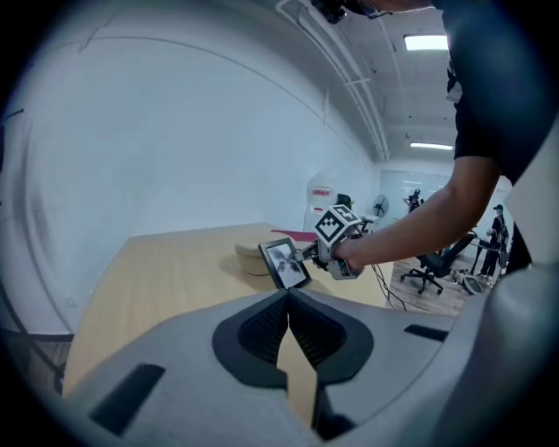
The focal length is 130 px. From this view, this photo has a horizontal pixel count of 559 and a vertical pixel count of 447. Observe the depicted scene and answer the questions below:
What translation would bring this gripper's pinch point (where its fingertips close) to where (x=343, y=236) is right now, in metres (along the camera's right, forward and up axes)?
(0.119, 0.153, 0.027)

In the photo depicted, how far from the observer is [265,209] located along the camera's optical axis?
45.75 inches

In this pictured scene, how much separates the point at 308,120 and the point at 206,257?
172.3 centimetres

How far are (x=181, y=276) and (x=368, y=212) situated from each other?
458.9 centimetres

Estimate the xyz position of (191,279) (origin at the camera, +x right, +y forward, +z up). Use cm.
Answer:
(-26.4, 32.0, -16.2)

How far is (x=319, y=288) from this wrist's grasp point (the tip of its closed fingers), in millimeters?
287

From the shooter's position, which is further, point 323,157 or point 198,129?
point 323,157

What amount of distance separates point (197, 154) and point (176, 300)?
2.756 ft

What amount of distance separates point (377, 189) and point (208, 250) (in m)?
4.924

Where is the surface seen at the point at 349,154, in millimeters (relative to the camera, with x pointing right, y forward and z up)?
(1279, 2216, 1350)

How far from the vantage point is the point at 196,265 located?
1.286 ft

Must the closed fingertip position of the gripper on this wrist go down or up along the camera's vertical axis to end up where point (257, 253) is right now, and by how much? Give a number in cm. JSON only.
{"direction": "down", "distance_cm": 3.1}

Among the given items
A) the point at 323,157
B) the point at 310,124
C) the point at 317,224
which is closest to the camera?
the point at 317,224

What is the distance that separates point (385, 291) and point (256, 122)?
1.314m

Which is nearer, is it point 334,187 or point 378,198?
point 334,187

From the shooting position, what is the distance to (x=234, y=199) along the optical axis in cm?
95.2

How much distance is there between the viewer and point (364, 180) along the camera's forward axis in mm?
3085

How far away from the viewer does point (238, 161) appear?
901mm

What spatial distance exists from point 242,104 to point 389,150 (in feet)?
14.435

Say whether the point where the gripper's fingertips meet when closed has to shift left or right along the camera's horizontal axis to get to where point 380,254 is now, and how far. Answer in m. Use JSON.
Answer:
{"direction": "right", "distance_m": 0.174}

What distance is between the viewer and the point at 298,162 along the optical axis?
133.2 cm

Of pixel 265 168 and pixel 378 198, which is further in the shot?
pixel 378 198

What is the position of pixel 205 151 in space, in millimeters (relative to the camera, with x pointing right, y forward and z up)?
(-511, 731, 478)

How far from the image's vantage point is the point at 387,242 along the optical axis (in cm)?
20.4

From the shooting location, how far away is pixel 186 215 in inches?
29.05

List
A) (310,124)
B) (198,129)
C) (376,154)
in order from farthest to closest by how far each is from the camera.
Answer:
(376,154) → (310,124) → (198,129)

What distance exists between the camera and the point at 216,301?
26.4 cm
